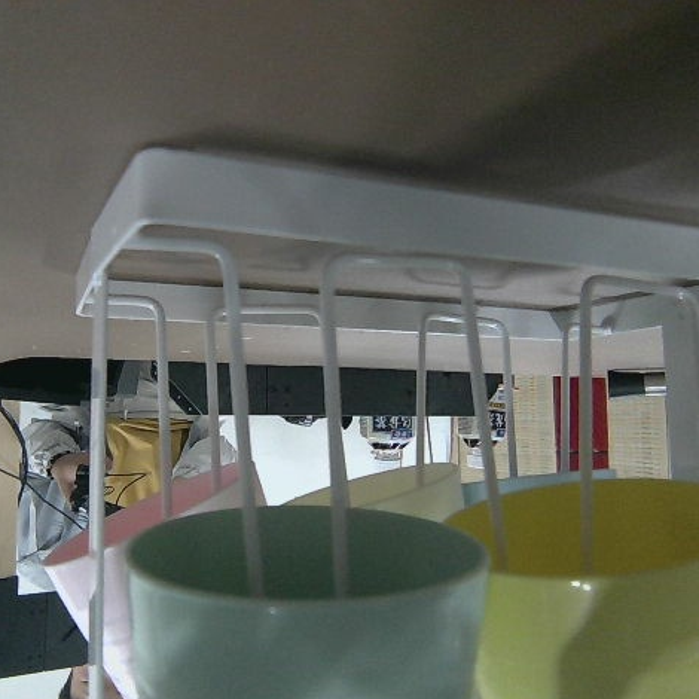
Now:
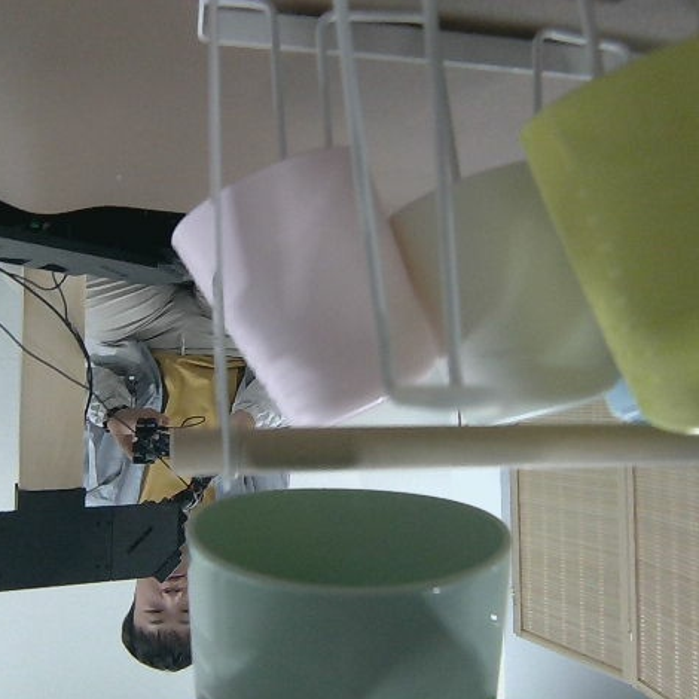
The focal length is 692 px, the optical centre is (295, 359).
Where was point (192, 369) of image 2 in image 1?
[136, 433]
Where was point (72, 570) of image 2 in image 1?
[3, 662]
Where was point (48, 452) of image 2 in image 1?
out of view
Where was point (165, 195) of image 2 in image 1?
[84, 355]
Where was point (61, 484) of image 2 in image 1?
out of view
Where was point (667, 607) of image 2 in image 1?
hidden
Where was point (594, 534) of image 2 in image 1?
hidden
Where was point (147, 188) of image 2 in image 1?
[65, 352]
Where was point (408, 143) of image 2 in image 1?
[313, 339]
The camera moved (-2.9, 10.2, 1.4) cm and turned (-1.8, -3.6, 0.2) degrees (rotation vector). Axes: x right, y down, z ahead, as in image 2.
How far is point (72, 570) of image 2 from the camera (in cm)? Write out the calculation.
Match in image 1: (3, 662)
Lens distortion: small
With the camera's turn undone = (3, 662) rotated by (1.8, 3.6, -0.2) degrees = (57, 631)
Shift in y = 631 - 570 = 61 px
Pixels from centre = 631 - 359 = 272 px
Depth = (focal length * move down - pixels from centre * move ahead) / shift = (692 * 10.2 - 272 * 1.4) / 61 = (7058.4 - 380.8) / 61 = 6677.6 / 61 = 109.5 cm
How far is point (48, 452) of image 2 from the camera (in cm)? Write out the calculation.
Match in image 1: out of view, so can't triangulate
Estimated depth ≈ 109.3 cm
